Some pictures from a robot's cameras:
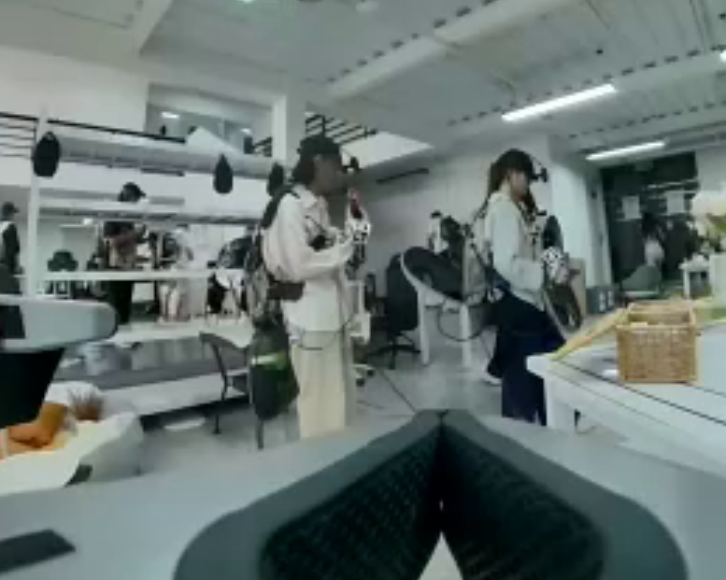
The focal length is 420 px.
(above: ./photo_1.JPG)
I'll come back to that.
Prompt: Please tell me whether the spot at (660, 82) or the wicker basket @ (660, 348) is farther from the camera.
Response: The spot at (660, 82).

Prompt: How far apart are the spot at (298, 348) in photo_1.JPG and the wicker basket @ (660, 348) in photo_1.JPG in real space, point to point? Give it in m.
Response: 1.44 meters.

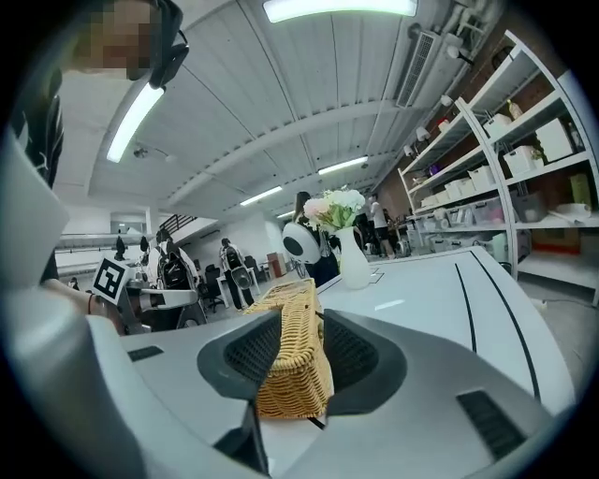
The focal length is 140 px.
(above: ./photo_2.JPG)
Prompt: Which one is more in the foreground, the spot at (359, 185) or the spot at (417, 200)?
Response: The spot at (417, 200).

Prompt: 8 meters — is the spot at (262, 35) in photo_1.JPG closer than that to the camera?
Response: Yes.

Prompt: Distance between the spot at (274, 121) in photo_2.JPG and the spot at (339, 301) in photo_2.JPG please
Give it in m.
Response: 2.56 meters.

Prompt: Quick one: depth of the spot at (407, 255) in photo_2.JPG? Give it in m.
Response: 3.03 meters.

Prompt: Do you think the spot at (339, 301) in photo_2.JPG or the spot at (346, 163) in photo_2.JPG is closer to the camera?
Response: The spot at (339, 301) in photo_2.JPG.

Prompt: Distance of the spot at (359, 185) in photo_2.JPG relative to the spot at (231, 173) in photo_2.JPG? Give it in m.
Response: 4.45 meters.

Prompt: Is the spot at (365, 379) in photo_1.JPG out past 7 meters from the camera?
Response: No.

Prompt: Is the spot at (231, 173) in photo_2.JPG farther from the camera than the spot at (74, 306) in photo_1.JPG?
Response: Yes.

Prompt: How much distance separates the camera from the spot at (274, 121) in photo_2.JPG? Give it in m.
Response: 1.81 meters.

